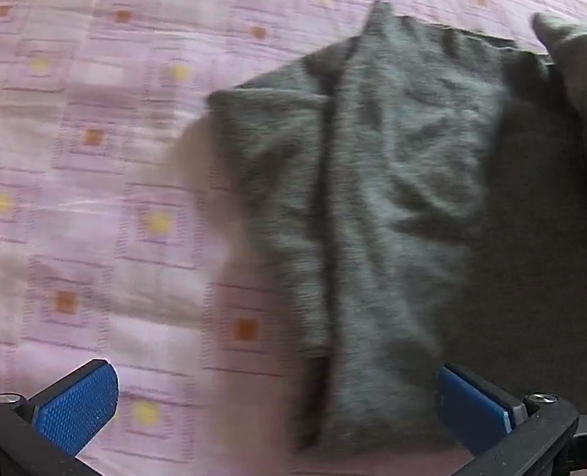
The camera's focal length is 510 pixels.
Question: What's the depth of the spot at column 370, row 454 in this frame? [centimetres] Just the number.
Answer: 20.3

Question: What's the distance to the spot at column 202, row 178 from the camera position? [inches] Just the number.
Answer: 9.4

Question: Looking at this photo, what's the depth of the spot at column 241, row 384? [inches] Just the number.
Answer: 8.3

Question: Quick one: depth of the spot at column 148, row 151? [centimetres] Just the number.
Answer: 24.0

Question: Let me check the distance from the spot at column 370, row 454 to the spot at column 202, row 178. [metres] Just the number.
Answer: 0.148

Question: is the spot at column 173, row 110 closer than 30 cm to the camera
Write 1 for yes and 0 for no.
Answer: 1

